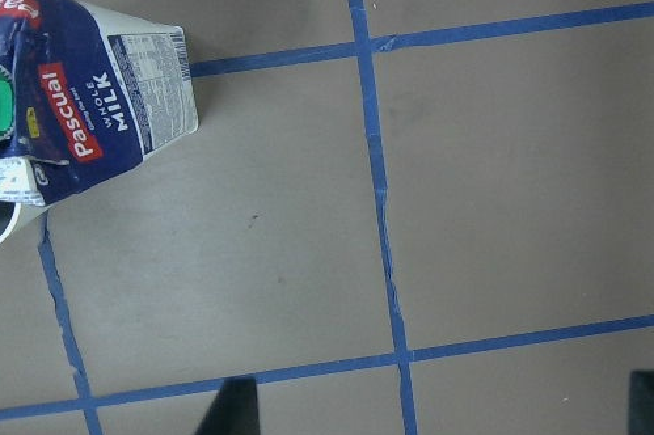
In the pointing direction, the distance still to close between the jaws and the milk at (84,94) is 13.0 centimeters.
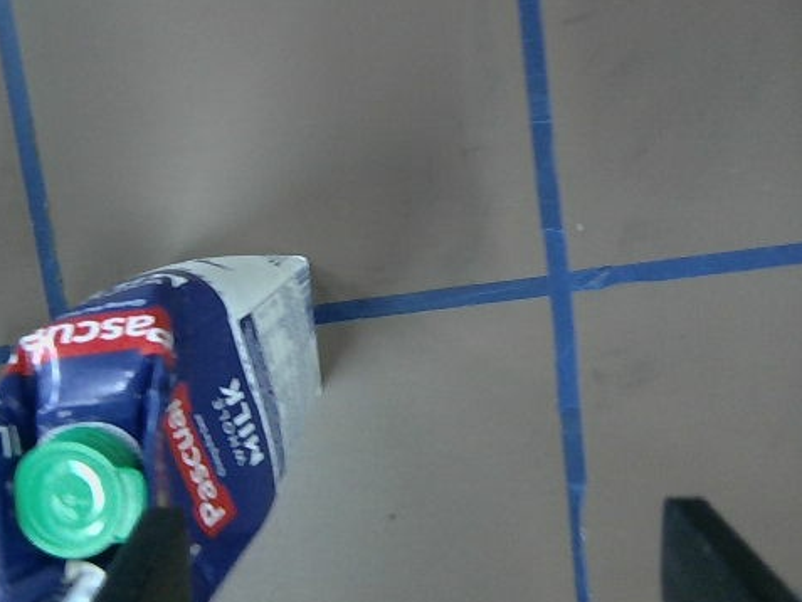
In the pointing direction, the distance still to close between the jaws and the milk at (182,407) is 6.8 centimeters.
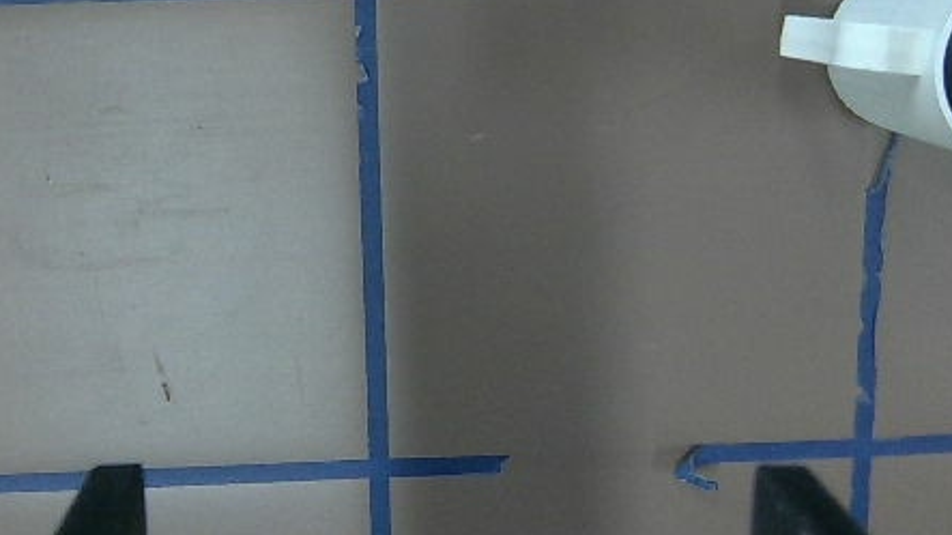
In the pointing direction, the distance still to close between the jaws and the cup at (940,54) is 21.1 centimeters.
